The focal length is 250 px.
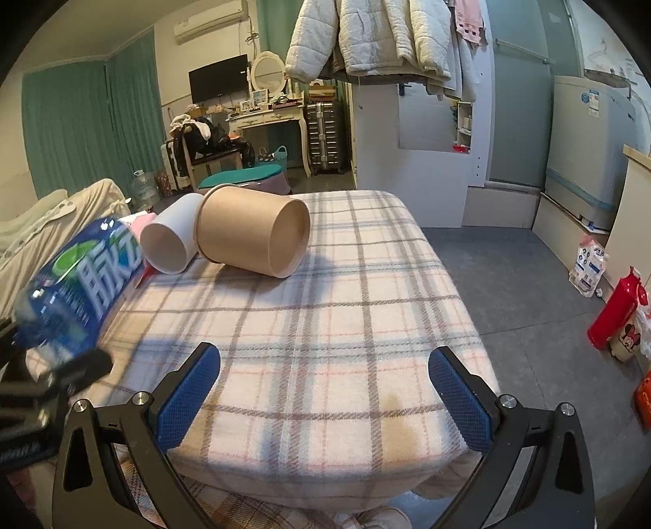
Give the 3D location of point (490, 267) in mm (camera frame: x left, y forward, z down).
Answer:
(-781, 1000, -25)

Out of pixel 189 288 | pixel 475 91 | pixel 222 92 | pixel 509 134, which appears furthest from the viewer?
pixel 222 92

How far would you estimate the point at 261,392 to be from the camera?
14.4cm

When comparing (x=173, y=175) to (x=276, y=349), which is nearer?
(x=276, y=349)

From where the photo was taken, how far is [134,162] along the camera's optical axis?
256.2cm

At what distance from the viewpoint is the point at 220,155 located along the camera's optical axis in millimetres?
1567

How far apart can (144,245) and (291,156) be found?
7.831ft

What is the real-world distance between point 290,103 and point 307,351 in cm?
233.9

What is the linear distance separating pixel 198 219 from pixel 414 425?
0.24 metres

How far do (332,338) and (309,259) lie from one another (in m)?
0.11

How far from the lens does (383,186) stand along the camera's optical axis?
3.903 feet

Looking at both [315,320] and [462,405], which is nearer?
[462,405]

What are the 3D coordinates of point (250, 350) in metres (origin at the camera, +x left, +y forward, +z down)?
(0.055, 0.172, 0.056)

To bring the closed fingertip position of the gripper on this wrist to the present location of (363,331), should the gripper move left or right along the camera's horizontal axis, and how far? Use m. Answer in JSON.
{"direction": "right", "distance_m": 0.027}

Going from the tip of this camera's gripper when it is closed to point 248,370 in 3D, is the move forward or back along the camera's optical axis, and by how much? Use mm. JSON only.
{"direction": "forward", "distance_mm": 29}

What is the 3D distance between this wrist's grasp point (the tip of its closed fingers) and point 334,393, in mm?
39

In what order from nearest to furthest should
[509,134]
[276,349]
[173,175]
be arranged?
[276,349] < [509,134] < [173,175]

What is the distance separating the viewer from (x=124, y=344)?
0.582 feet

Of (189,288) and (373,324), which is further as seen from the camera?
(189,288)

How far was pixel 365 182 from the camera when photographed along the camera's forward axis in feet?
3.88

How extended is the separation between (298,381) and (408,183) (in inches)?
48.30

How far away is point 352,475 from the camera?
0.10m

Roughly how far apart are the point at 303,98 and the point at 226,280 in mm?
2395

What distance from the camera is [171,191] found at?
2.46 meters

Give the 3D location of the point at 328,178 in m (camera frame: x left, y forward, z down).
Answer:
(-0.028, 2.172, -0.858)

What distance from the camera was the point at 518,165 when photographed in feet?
3.44

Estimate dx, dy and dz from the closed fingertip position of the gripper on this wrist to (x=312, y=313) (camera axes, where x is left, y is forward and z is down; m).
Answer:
(0.011, 0.068, -0.005)
